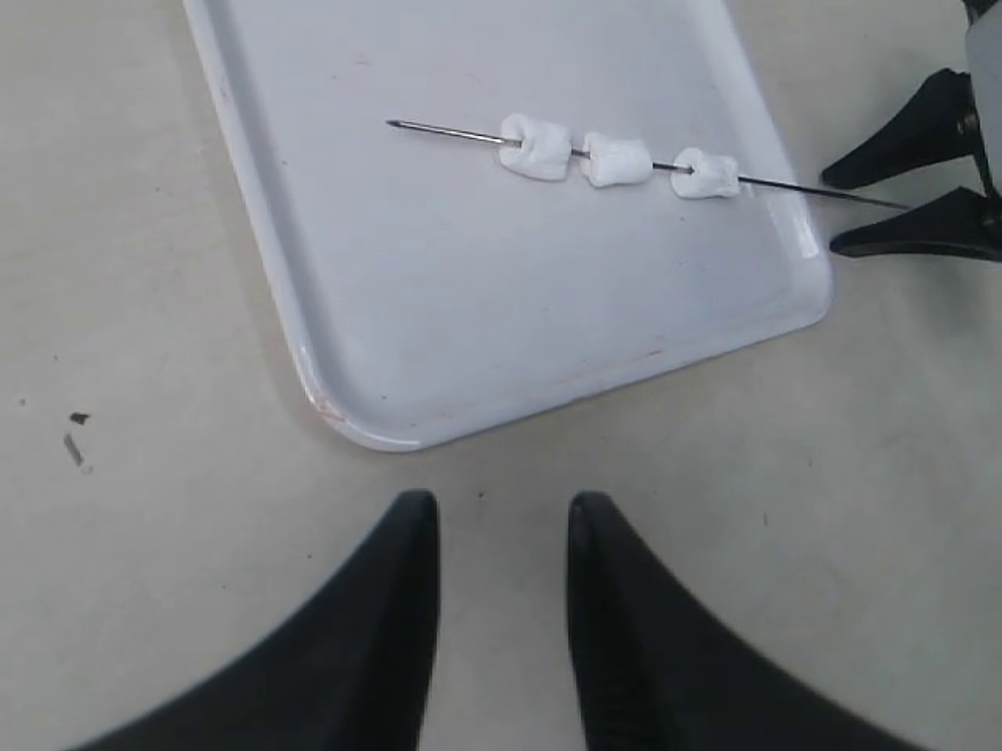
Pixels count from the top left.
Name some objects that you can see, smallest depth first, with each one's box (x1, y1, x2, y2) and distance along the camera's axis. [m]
white tray: [186, 0, 833, 451]; 0.262 m
white marshmallow: [499, 114, 571, 181]; 0.304 m
white marshmallow: [581, 133, 653, 188]; 0.319 m
white marshmallow: [672, 147, 741, 199]; 0.348 m

